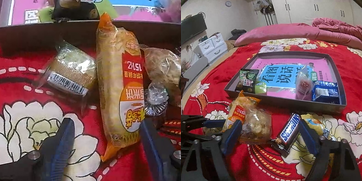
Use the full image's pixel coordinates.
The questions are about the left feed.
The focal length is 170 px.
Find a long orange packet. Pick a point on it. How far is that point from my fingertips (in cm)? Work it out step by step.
Where the fingertips would meet: at (108, 123), depth ~ 13.1 cm
Long orange packet: at (120, 88), depth ~ 10.8 cm
Ahead = object depth - fingertip depth = 10.8 - 13.1 = -2.3 cm
Right of the fingertips ~ 0.8 cm
Down from the fingertips ~ -2.9 cm
Straight-line distance = sqrt(ahead**2 + right**2 + down**2) = sqrt((-2.3)**2 + 0.8**2 + (-2.9)**2) = 3.8 cm
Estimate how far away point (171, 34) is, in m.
0.183
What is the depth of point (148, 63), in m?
0.129
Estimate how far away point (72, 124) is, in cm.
11.2
